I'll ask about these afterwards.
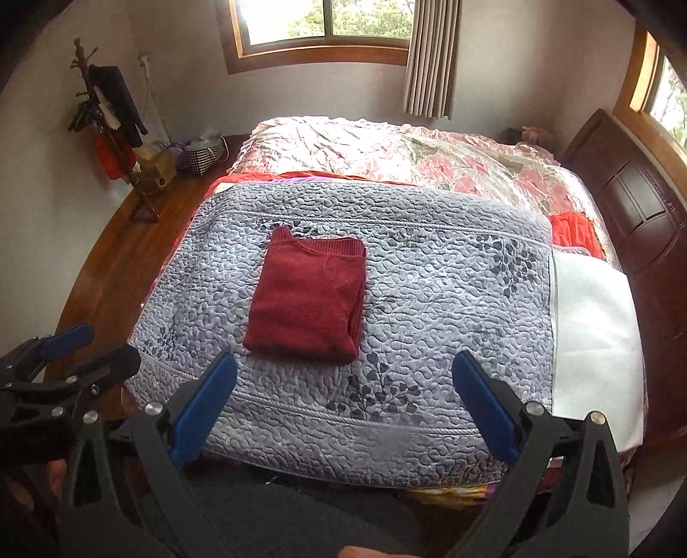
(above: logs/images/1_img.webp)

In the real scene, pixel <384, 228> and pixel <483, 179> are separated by 78.5cm, point to point.
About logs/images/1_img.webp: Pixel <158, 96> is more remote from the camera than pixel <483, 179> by 41.0cm.
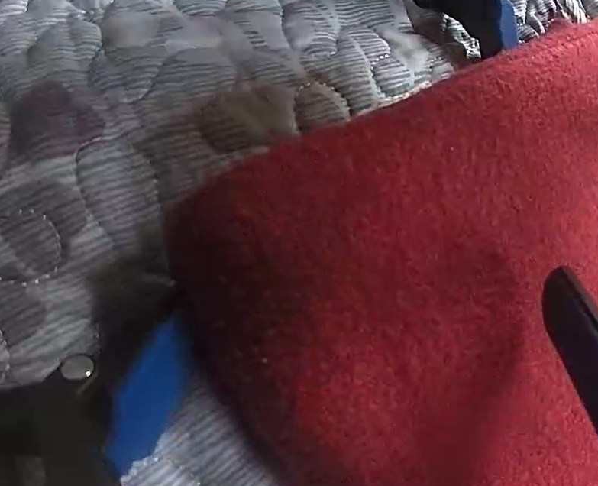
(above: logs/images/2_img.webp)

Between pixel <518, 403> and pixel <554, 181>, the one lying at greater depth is pixel <554, 181>.
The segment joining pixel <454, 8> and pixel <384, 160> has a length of 9.4cm.
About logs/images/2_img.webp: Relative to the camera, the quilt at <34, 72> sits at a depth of 10.5cm.
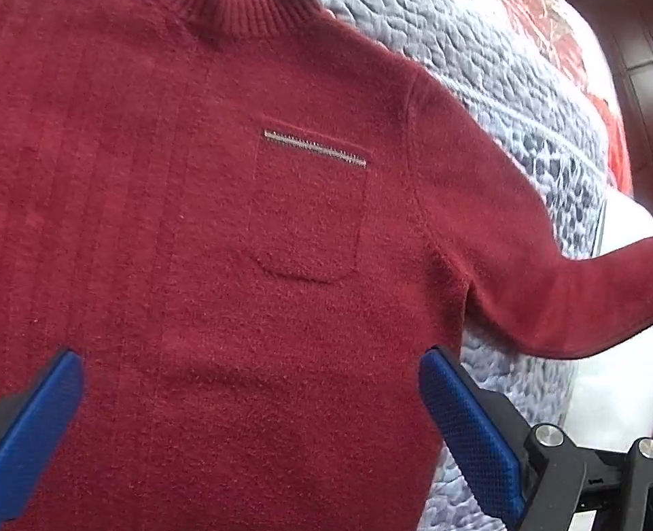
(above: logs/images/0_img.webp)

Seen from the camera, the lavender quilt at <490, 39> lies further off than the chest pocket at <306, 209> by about 9.5cm.
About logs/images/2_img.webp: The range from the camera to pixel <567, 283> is 9.8cm.
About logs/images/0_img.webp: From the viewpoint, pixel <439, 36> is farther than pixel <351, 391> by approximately 5.8cm.
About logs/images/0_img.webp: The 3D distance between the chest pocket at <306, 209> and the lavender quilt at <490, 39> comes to 30.2cm.
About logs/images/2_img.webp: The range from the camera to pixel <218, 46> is 12.6cm.
